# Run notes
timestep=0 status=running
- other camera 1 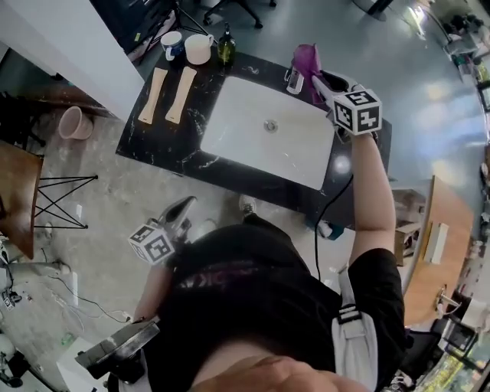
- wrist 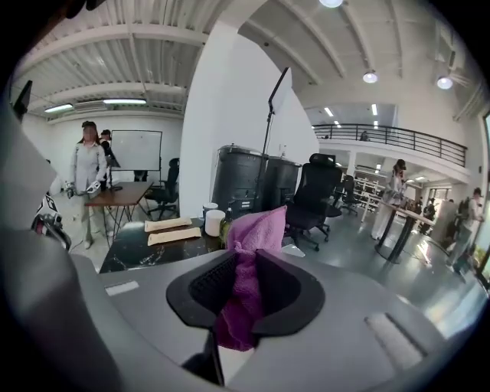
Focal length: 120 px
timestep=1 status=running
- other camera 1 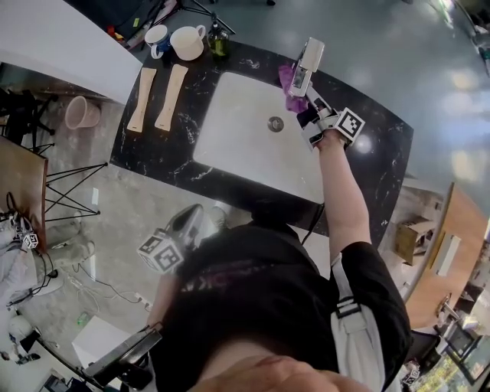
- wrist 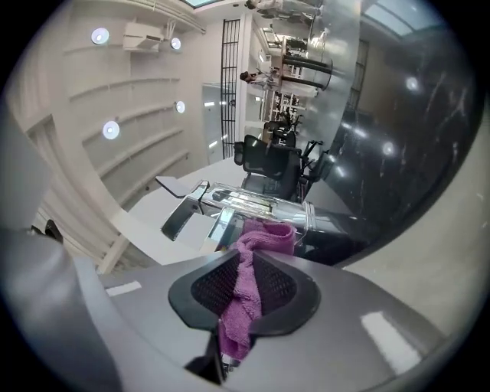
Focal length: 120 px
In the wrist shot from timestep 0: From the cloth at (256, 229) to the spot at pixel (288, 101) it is 3.08 m.
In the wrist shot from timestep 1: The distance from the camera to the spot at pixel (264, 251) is 0.09 m.
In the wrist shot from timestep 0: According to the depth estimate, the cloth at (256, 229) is 0.10 m from the camera.
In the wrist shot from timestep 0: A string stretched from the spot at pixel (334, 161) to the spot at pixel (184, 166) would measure 1.52 m.
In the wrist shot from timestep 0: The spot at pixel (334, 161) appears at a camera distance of 1.11 m.
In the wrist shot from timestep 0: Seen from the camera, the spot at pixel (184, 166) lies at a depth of 0.79 m.
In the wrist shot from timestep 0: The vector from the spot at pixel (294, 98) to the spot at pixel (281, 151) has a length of 1.82 m.
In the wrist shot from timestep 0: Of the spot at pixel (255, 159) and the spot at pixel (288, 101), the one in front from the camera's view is the spot at pixel (255, 159).
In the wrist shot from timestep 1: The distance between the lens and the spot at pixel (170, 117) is 3.94 m.
